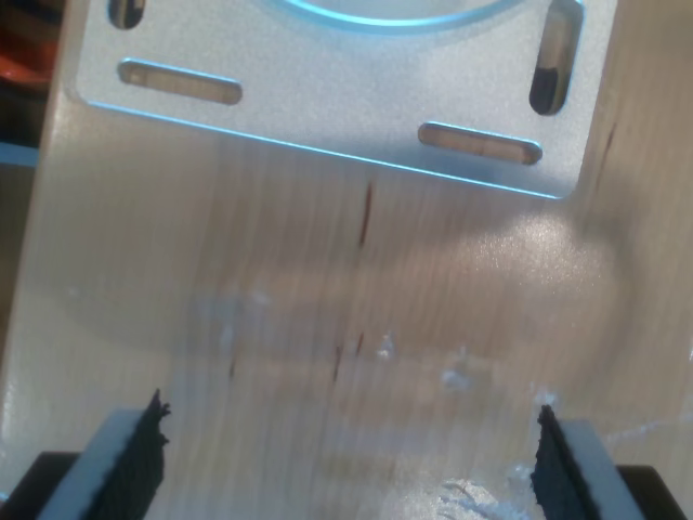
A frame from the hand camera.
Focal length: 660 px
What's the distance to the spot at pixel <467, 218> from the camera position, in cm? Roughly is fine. Estimated at 17 centimeters.
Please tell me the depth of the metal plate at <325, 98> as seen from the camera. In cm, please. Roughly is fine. The depth is 16 centimeters.
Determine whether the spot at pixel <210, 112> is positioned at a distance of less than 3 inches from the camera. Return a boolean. false
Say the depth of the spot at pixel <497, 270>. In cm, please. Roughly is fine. Roughly 17 centimeters from the viewpoint.
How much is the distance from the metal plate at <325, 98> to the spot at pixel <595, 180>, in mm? About 72 millimeters.
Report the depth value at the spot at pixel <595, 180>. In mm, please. It's 169 millimeters away.
